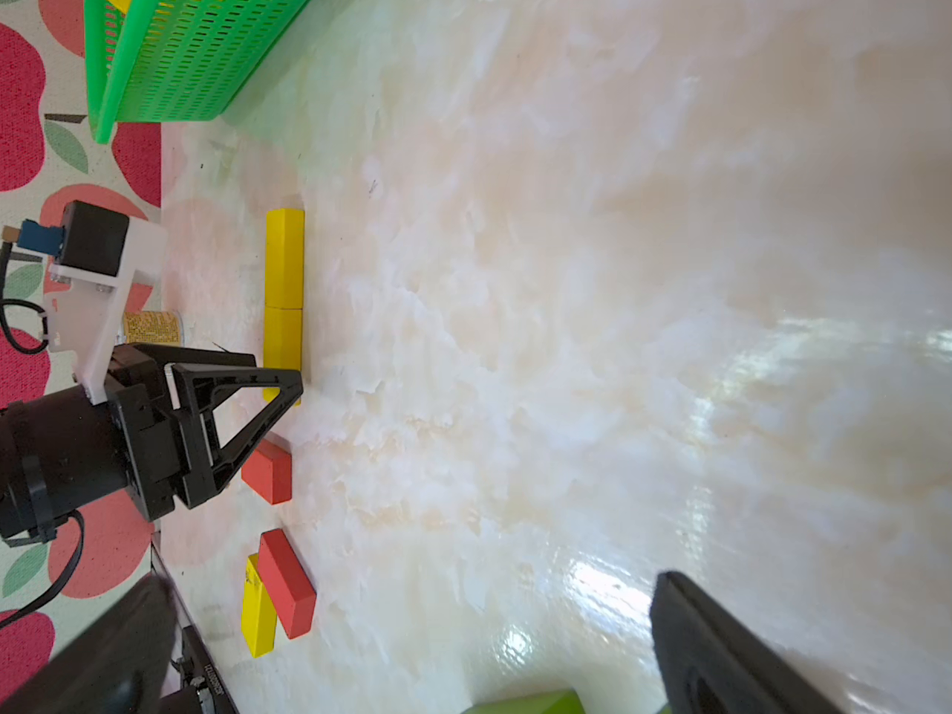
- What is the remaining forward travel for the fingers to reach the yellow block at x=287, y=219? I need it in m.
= 0.251
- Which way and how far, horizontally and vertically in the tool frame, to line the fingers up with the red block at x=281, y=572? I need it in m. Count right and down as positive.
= (-0.081, 0.195)
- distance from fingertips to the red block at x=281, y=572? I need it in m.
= 0.267
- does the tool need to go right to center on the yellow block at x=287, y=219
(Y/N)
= N
